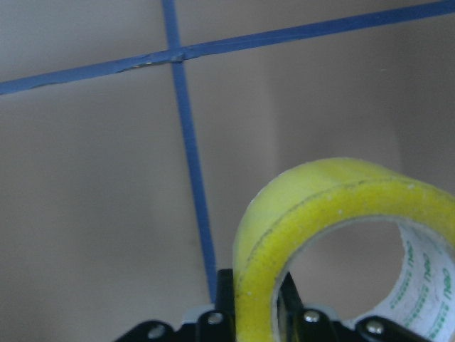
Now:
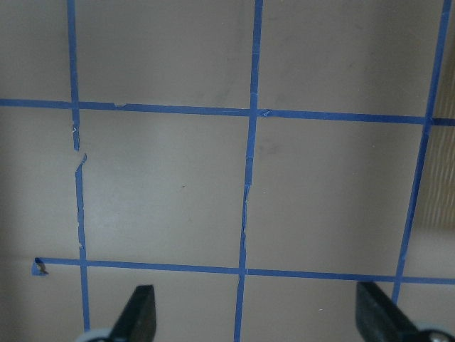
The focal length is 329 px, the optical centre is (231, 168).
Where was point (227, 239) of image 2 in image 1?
out of view
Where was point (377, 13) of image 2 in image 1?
out of view
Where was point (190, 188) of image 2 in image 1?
out of view
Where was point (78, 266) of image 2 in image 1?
out of view
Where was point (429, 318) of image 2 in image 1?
out of view
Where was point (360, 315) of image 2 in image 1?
on the gripper
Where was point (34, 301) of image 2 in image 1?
out of view
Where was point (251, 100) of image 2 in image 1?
out of view
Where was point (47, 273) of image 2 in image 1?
out of view
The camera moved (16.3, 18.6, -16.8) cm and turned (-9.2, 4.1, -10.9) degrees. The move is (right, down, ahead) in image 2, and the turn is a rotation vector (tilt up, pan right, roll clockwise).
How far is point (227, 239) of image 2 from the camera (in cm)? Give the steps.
Same point in image 1: out of view, so can't triangulate
Estimated depth ≈ 49.4 cm
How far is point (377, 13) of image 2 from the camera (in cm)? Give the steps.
Same point in image 1: out of view, so can't triangulate
Estimated depth ≈ 41.9 cm
